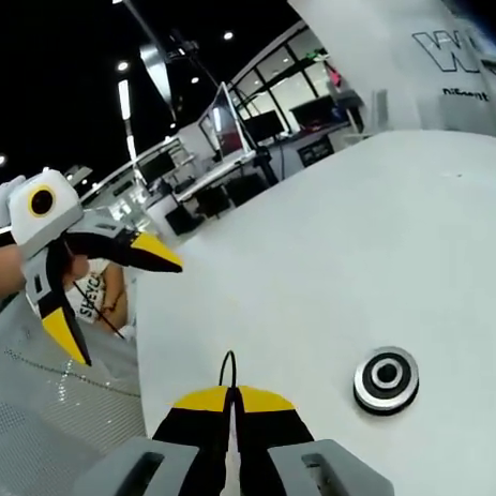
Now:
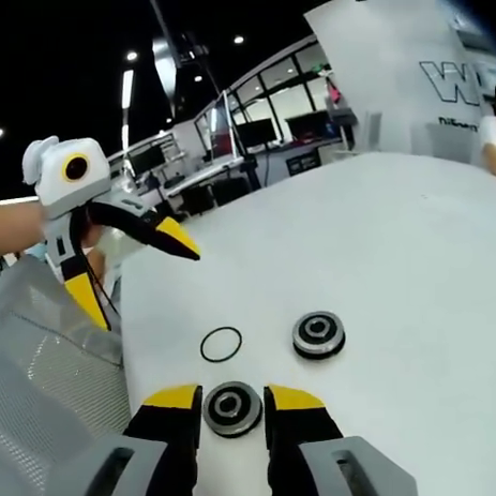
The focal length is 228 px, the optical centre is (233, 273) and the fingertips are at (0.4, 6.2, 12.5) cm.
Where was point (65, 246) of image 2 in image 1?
[42, 284]
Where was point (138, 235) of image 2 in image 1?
[116, 257]
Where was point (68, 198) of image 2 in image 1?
[41, 234]
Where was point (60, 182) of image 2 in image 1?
[30, 219]
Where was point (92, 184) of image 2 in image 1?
[62, 215]
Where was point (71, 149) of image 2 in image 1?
[32, 184]
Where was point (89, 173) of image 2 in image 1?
[56, 204]
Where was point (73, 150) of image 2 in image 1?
[35, 184]
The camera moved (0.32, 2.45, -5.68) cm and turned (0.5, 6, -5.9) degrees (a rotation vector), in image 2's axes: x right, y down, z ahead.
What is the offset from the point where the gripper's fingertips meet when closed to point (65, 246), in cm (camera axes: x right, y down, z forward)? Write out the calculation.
In image 1: (42, 284)
Lens distortion: too large to triangulate
Depth: about 15.1 cm
Right of the camera: about -13.9 cm
Down from the camera: about -2.2 cm
From the fingertips = (right, down, depth) - fingertips = (-13.9, -2.2, 15.1) - (0.4, 6.2, 12.5) = (-14.3, -8.4, 2.6) cm
If I closed now, would that point be between the fingertips? no
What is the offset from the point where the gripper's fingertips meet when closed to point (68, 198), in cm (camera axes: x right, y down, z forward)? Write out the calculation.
In image 1: (41, 234)
Lens distortion: too large to triangulate
Depth: about 15.8 cm
Right of the camera: about -15.0 cm
Down from the camera: about -6.8 cm
From the fingertips = (right, down, depth) - fingertips = (-15.0, -6.8, 15.8) - (0.4, 6.2, 12.5) = (-15.4, -13.0, 3.3) cm
If I closed now, would that point be between the fingertips? no
